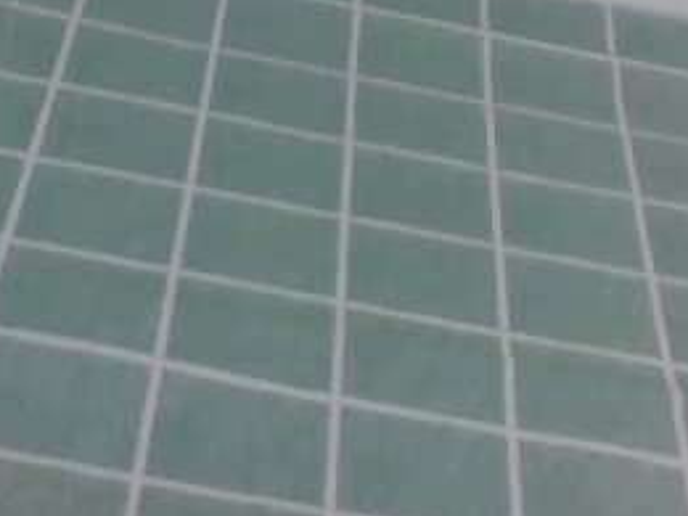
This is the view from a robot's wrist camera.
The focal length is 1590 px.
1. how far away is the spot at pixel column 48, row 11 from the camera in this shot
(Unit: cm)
56.6 cm.
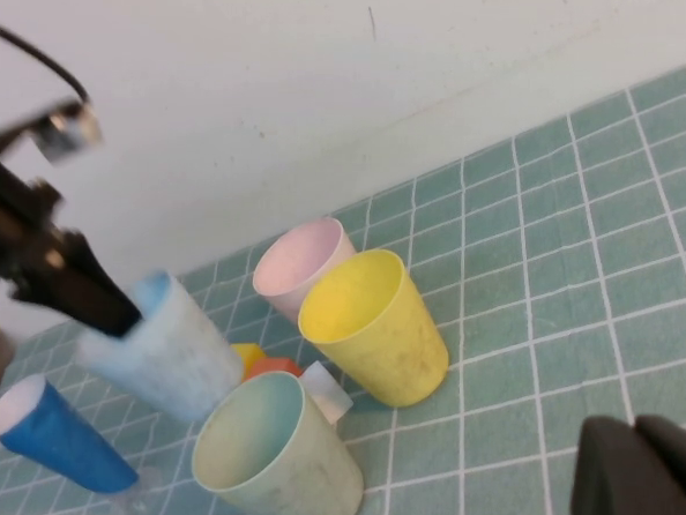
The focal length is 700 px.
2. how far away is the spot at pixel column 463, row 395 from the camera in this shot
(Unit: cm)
46.3 cm.
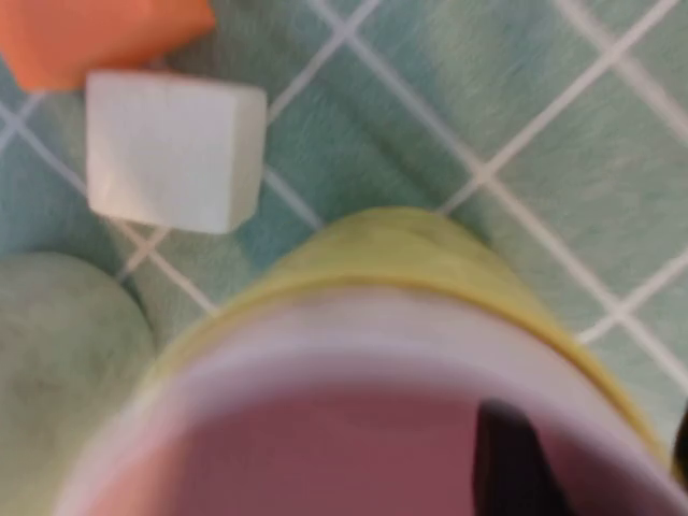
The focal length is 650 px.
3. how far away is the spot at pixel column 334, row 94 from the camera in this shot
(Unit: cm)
18.8 cm.
